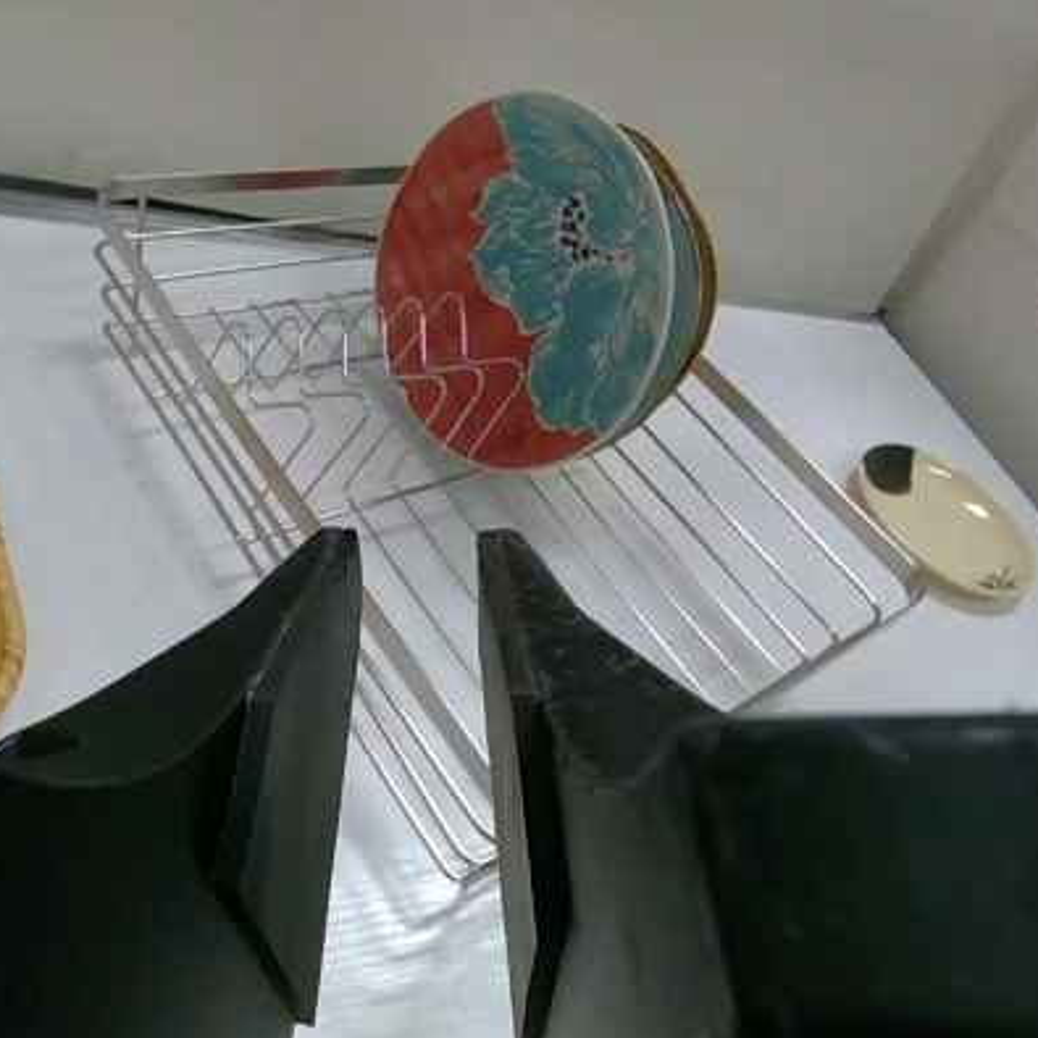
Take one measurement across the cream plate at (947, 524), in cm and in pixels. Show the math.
Real size ≈ 15.3 cm
Opposite edges: (868, 450), (1019, 601)
Size in the image = √((1019 − 868)² + (601 − 450)²) = 214 px
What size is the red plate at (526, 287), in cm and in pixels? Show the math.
Real size ≈ 21.0 cm
Opposite edges: (525, 93), (525, 469)
Size in the image = 469 − 93 = 376 px
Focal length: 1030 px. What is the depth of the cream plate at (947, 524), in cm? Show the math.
Distance from the camera = focal length × real size / size in the image = 1030 × 15.3 / 214 = 73.6 cm
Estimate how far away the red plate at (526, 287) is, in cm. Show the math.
Distance from the camera = focal length × real size / size in the image = 1030 × 21.0 / 376 = 57.5 cm
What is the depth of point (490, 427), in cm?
60.8
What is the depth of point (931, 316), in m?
1.056
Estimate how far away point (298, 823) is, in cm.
9.9
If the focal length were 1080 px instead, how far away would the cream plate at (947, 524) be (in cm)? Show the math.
Distance from the camera = focal length × real size / size in the image = 1080 × 15.3 / 214 = 77.2 cm
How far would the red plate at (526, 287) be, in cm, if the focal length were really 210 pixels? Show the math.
Distance from the camera = focal length × real size / size in the image = 210 × 21.0 / 376 = 11.7 cm
